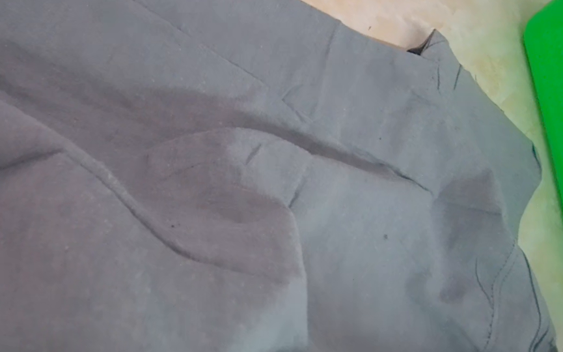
**At what distance from the camera does the surface at (430, 213) appear? A rough figure will do. Say it as you would aloud.**
Four hundred twenty-two millimetres.

**Camera-to-surface at (526, 320) range? A rough figure will do. Say it as you would aloud.**
Four hundred forty-seven millimetres.

**Range to the surface at (401, 142)? A rough figure will do. Say it as you would aloud.**
Four hundred twenty-one millimetres.

**Which is farther away in this picture, the surface at (192, 130) or the surface at (479, 284)?**
The surface at (479, 284).

**Given 200 millimetres, is the surface at (452, 278) nearer the camera than that? Answer yes or no.**
No.

**What distance is the surface at (453, 259) from the camera at? A rough figure will do. Say it as you would aloud.**
Four hundred twenty-seven millimetres.

**How long would a straight line from the surface at (479, 284) to the surface at (452, 278) be? A rough figure will do. Say it as you would aloud.**
Twenty-seven millimetres.

